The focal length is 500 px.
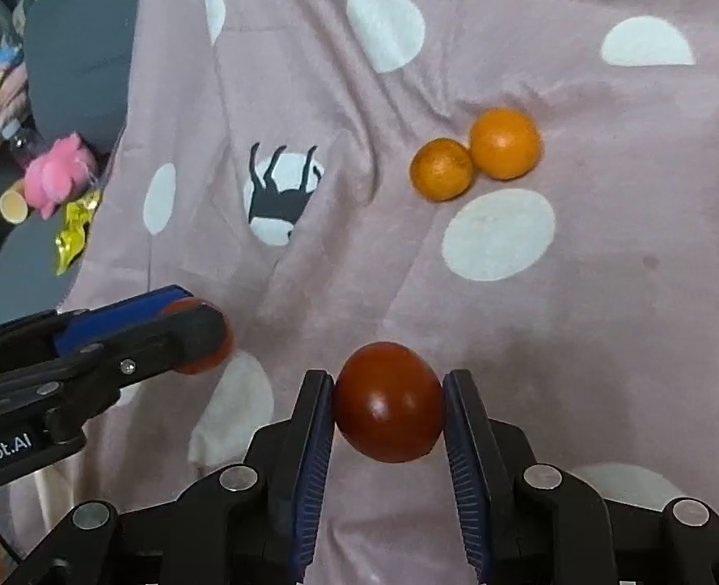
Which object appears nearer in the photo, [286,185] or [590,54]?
[590,54]

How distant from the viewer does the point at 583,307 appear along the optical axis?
223 millimetres

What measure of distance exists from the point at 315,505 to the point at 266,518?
0.012 meters

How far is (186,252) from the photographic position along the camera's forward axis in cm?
37.4

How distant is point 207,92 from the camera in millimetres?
419

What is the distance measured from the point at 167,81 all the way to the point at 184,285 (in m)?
0.239

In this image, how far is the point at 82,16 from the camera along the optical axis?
589 millimetres

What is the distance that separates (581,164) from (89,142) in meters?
0.703

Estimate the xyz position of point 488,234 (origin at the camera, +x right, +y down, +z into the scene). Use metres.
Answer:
(0.075, -0.034, 0.283)

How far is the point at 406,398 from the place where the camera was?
0.368ft

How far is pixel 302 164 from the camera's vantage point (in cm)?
36.1

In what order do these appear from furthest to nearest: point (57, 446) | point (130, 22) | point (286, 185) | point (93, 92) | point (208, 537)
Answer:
1. point (93, 92)
2. point (130, 22)
3. point (286, 185)
4. point (57, 446)
5. point (208, 537)

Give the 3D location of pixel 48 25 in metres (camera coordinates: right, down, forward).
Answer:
(-0.567, -0.458, 0.668)

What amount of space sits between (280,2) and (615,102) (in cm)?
27.1

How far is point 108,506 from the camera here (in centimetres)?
7.2

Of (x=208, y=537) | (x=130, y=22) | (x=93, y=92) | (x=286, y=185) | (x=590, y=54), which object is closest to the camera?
(x=208, y=537)

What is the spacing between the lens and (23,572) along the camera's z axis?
0.176 feet

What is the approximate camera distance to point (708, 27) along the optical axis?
24.9cm

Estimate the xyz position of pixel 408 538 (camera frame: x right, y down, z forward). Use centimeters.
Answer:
(1.7, 9.1, 16.7)

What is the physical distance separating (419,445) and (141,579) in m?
0.070

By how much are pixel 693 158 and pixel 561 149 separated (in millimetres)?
88

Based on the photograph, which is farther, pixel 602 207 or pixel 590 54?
pixel 590 54

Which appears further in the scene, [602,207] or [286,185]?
[286,185]
